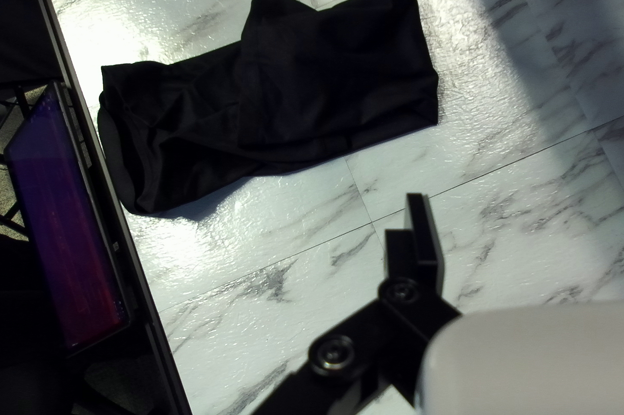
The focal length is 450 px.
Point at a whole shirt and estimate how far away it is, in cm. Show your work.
Location: (334, 83)
Opposite edges: (99, 134), (423, 36)
Span in the image = sqrt((423 - 99)^2 + (134 - 36)^2) = 338 px
Actual span ≈ 44.2 cm
Distance = focal length * actual span / span in the image = 450 * 44.2 / 338 = 58.8 cm
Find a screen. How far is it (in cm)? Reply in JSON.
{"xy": [67, 227], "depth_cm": 61.7}
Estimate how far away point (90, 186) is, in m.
0.61
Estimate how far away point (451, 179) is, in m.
0.58
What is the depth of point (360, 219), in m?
0.58
